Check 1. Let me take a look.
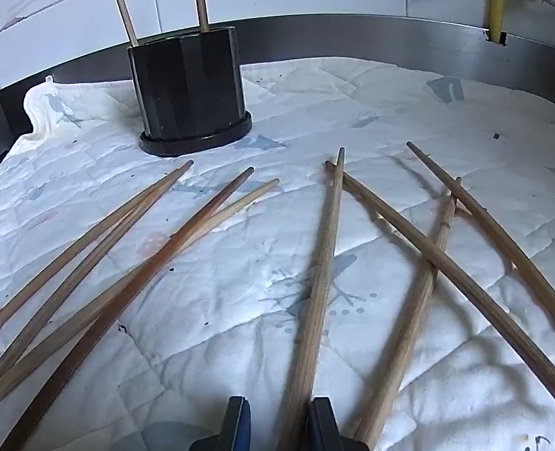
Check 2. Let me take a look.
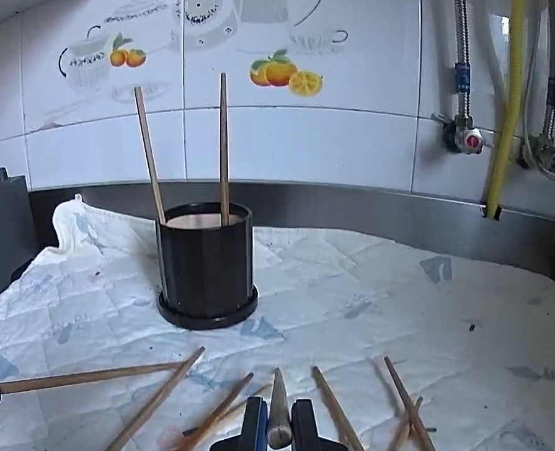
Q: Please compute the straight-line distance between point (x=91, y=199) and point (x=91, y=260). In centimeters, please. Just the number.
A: 10.4
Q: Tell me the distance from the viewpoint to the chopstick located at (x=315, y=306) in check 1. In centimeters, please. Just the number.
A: 15.4
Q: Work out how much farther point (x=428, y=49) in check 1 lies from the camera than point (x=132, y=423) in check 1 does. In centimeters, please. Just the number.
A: 31.9
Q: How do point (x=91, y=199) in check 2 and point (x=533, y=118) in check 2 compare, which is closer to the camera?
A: point (x=533, y=118) in check 2
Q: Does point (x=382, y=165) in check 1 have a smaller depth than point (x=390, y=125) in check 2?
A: Yes
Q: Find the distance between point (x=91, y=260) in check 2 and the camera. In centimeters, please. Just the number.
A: 55.1
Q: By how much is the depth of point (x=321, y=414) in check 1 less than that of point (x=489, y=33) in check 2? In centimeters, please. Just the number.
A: 33.7
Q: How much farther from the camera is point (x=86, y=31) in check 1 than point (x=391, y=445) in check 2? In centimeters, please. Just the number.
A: 24.9
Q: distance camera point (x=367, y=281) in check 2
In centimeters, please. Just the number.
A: 48.7
